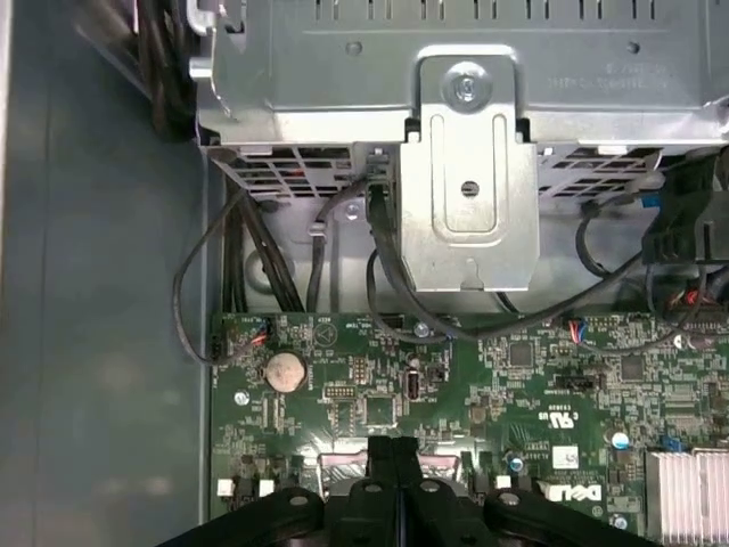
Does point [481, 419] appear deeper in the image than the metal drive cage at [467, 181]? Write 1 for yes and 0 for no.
1
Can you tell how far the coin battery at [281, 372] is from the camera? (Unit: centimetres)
The coin battery at [281, 372] sits about 23.1 centimetres away.
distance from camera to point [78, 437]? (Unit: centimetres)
About 12.4 centimetres.
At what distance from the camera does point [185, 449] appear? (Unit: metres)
I'd say 0.209 metres.
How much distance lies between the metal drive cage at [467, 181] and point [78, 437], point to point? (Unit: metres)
I get 0.144 metres.
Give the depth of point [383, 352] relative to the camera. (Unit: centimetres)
That's 23.7 centimetres.
